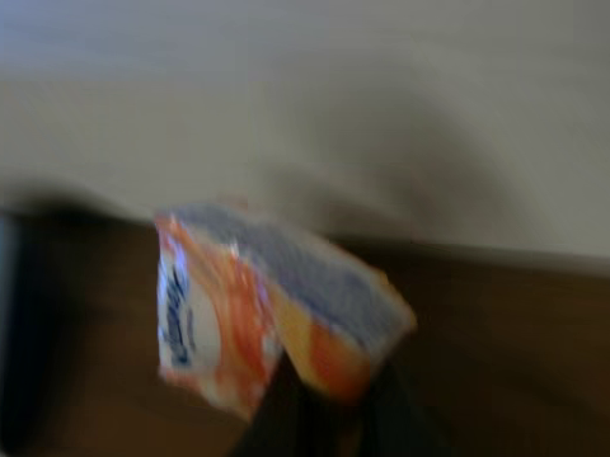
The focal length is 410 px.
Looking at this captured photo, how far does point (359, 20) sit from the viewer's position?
14.5 centimetres

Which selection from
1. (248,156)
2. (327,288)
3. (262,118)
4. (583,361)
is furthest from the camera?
(583,361)

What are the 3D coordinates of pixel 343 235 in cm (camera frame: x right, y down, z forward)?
(2.5, 0.5, 26.7)

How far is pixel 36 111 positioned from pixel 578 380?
0.33m

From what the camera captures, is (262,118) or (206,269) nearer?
(206,269)

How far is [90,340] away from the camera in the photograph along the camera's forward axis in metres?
0.24

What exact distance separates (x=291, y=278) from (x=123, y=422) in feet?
0.62

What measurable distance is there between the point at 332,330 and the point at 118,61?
0.499 feet

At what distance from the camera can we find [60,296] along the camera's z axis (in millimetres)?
258

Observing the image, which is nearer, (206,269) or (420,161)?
(206,269)

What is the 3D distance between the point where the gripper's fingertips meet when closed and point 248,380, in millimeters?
20

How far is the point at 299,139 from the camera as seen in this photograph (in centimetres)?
19.7

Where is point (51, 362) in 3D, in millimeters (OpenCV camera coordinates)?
(-142, 75, 238)

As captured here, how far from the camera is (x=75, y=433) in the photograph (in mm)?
219

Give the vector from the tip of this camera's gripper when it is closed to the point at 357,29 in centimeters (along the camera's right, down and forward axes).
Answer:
(1.5, -10.6, 5.3)

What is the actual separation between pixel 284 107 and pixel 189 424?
17.1 centimetres

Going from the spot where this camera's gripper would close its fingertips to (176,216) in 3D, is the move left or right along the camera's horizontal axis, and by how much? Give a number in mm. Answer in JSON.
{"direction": "left", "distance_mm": 37}

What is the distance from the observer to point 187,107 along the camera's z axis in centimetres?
18.8

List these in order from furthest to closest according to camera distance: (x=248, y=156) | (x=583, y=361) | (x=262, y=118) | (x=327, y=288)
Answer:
(x=583, y=361)
(x=248, y=156)
(x=262, y=118)
(x=327, y=288)

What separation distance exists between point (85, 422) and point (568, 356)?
283 mm

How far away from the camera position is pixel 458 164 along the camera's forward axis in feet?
0.67

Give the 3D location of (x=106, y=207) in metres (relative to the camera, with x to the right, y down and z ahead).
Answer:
(-0.127, -0.013, 0.271)

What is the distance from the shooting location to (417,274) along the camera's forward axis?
273 mm

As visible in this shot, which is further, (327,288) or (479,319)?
(479,319)

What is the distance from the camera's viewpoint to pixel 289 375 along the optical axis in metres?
0.08

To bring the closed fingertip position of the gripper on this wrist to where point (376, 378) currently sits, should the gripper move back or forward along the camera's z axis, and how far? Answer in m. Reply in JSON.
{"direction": "back", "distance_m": 0.021}

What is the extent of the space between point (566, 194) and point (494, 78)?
0.10 meters
